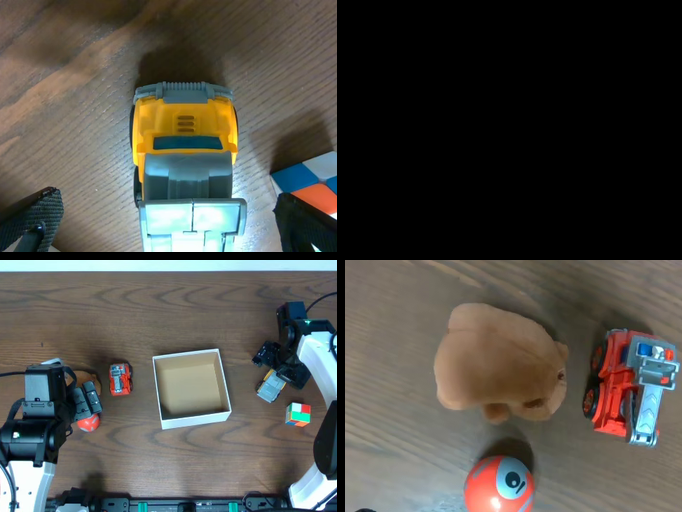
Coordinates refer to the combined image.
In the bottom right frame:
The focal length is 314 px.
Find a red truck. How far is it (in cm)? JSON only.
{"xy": [632, 387], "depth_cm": 24.4}
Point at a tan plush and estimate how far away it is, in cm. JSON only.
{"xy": [497, 362], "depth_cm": 21.6}
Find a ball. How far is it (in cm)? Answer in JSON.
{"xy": [499, 492], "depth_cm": 23.5}
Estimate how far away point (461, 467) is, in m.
0.291
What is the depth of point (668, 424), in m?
0.309
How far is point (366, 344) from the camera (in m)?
0.298
